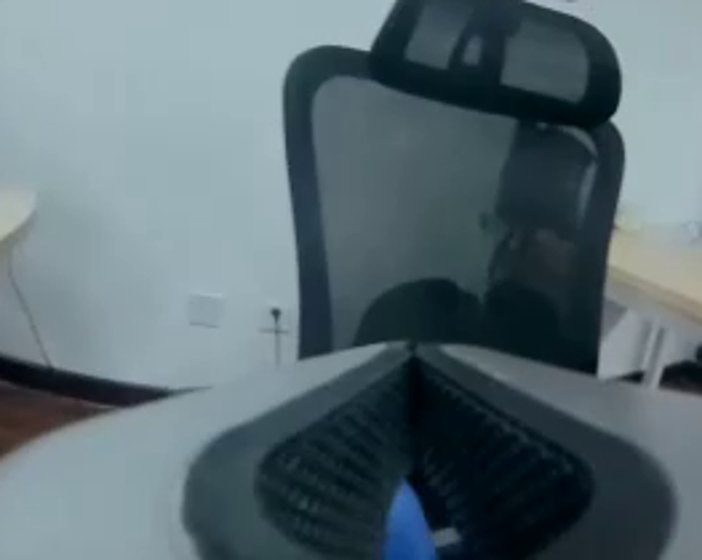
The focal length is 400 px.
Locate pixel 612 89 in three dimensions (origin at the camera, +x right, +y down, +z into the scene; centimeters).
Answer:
(30.1, -20.2, 36.7)

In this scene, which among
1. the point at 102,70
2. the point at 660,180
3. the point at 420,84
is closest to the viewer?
the point at 420,84

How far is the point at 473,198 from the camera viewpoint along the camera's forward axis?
1.456 ft

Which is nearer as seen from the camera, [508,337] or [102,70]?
[508,337]

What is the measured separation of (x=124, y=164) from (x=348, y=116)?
0.89 metres

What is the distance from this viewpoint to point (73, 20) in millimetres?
826

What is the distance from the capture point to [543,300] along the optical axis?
0.49m

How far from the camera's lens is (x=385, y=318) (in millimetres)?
470

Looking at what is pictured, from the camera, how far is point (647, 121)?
1144 millimetres

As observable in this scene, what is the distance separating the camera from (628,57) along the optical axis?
1042 millimetres

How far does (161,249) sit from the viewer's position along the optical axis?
1.13m

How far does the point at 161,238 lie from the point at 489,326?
0.96 meters

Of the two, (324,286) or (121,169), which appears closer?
(324,286)

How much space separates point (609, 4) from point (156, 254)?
166.7cm

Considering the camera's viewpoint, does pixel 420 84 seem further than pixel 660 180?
No

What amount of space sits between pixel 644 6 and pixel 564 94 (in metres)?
1.24

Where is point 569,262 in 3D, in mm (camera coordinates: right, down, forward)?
(276, -10, 477)

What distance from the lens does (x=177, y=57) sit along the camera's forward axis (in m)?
0.91

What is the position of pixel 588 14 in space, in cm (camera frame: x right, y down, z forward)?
(77.6, -81.3, 96.7)

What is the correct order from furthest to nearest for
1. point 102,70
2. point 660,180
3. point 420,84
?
point 660,180, point 102,70, point 420,84

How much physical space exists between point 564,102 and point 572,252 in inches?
7.56

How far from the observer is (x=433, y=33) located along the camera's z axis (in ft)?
1.15

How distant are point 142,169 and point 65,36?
0.44m
